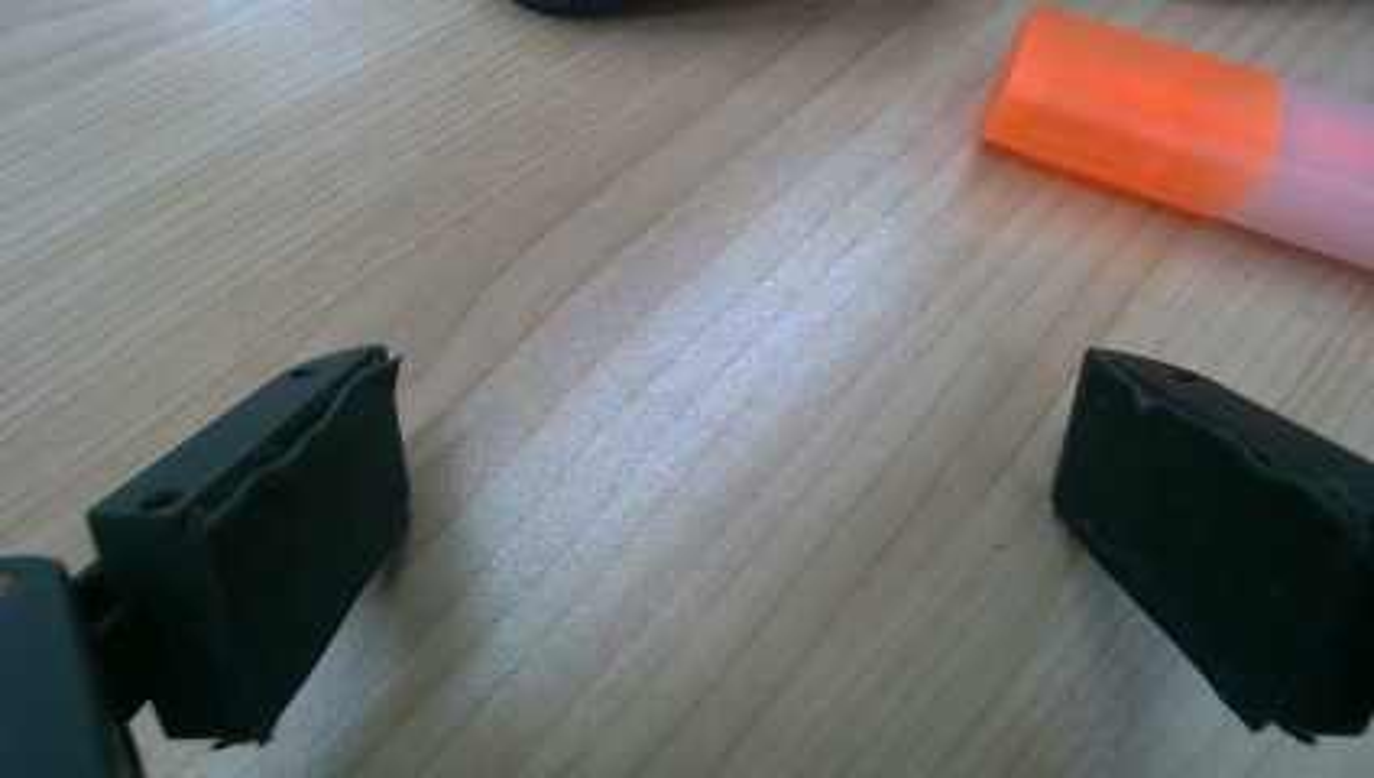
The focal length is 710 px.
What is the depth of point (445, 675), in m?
0.089
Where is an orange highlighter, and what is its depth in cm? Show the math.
Location: (1152, 118)
Opposite edges: (1174, 206), (1221, 61)
Size in pixels = √((1221 - 1174)² + (206 - 61)²) = 152 px
Physical size ≈ 2.3 cm
Depth = focal length · physical size / size in pixels = 710 · 2.3 / 152 = 10.7 cm
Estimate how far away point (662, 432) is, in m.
0.102
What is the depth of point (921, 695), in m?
0.089
